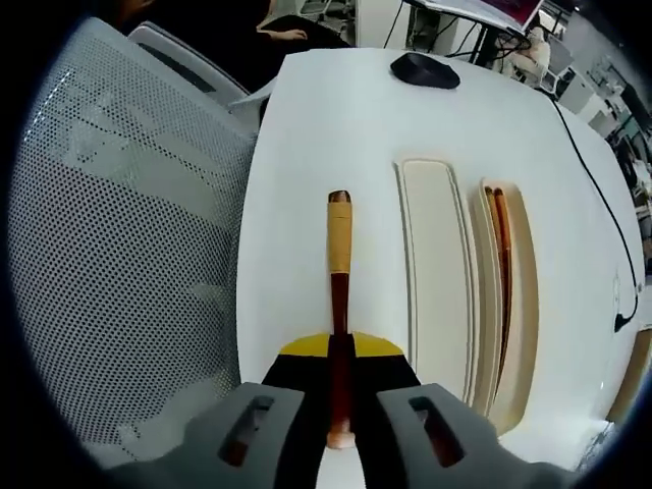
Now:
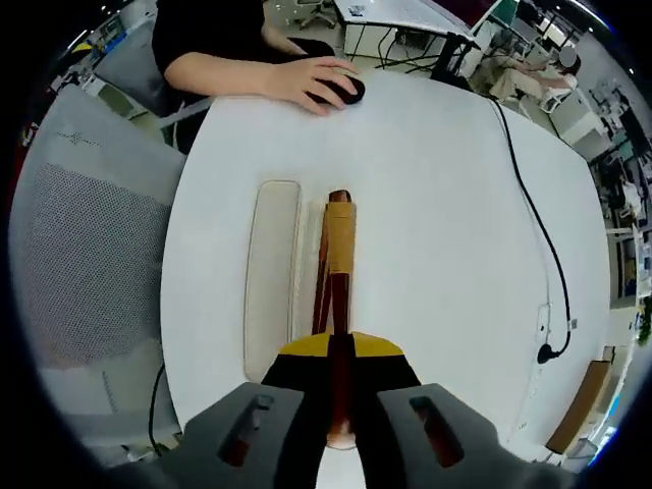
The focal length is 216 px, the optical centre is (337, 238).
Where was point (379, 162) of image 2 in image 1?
[501, 146]
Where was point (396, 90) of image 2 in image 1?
[476, 79]
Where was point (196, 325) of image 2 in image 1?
hidden
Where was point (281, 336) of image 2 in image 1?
[460, 362]
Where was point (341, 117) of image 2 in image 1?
[448, 99]
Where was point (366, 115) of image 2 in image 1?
[467, 99]
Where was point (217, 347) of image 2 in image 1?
hidden
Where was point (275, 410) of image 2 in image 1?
on the gripper
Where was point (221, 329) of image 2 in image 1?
hidden
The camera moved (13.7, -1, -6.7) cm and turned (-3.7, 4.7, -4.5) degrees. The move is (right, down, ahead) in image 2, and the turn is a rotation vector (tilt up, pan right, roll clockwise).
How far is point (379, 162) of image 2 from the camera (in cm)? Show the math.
In image 1: (501, 146)
Lens distortion: too large to triangulate
Depth ≈ 26.3 cm
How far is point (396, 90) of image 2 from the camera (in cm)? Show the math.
In image 1: (476, 79)
Lens distortion: too large to triangulate
Depth ≈ 30.3 cm
